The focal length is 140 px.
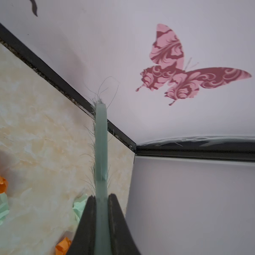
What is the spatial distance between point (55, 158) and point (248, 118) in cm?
42.4

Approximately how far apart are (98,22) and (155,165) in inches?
17.76

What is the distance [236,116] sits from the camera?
14.72 inches

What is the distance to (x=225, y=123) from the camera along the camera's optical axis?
0.41 metres

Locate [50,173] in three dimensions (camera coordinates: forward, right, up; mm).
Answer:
(248, -143, -80)

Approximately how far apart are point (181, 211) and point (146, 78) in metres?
0.36

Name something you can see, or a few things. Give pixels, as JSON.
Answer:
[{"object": "teal brush", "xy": [100, 154]}]

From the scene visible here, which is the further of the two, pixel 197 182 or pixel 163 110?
pixel 197 182

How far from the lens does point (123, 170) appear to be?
450 millimetres

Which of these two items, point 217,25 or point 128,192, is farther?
point 128,192

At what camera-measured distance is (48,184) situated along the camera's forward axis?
0.797 feet

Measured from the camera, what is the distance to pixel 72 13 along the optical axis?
0.667ft

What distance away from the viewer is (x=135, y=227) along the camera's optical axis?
1.578 ft

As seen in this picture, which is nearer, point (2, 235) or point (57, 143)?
point (2, 235)

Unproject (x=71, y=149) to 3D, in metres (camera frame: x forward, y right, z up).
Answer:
(0.291, -0.121, -0.044)

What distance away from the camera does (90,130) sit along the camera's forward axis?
343 millimetres

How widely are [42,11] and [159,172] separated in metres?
0.51

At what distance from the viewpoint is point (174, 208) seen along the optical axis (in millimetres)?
459
